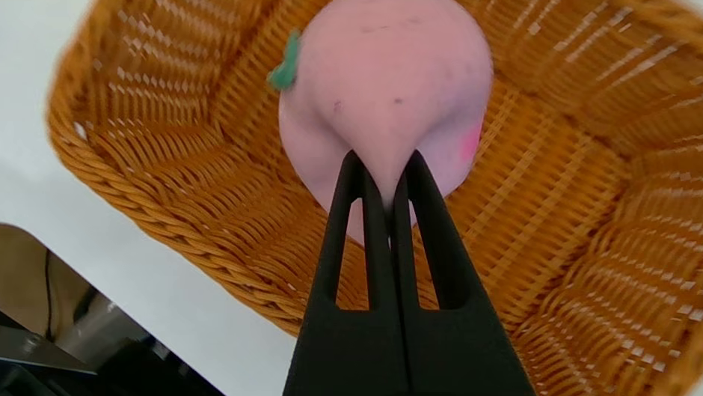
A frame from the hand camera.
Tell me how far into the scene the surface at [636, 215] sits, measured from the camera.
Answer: It's about 25.5 centimeters away.
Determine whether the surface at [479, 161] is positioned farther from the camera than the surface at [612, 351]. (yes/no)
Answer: yes
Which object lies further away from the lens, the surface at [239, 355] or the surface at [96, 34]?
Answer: My answer is the surface at [239, 355].
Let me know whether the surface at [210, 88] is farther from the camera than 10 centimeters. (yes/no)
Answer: yes
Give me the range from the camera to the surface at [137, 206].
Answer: Depth: 20.3 centimeters.
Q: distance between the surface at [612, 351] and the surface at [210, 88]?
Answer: About 24.5 centimeters, straight-line.
